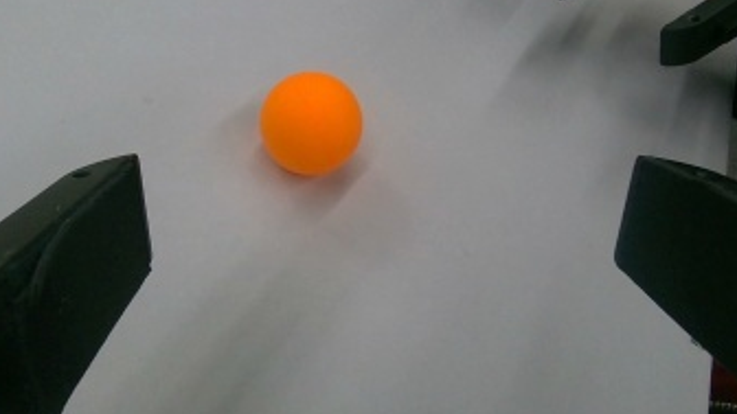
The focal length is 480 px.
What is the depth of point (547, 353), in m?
0.18
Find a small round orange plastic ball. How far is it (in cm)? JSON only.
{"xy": [310, 115], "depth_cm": 17.3}
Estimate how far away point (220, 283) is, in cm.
16.6
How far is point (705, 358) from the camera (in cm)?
18.9
